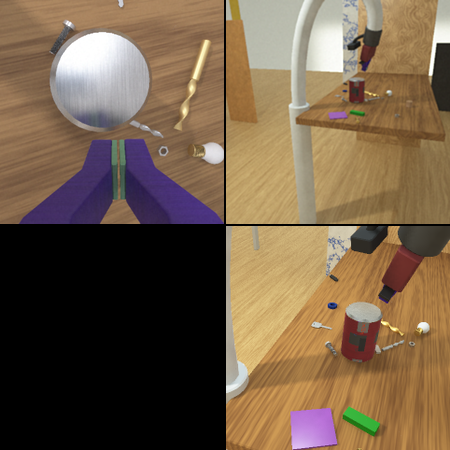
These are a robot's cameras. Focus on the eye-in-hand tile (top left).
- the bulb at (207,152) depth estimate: 27 cm
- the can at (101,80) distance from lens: 14 cm
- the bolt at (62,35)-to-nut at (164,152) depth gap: 6 cm
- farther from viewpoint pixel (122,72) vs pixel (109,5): pixel (109,5)
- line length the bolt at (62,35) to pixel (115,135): 14 cm
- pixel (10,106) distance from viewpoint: 23 cm
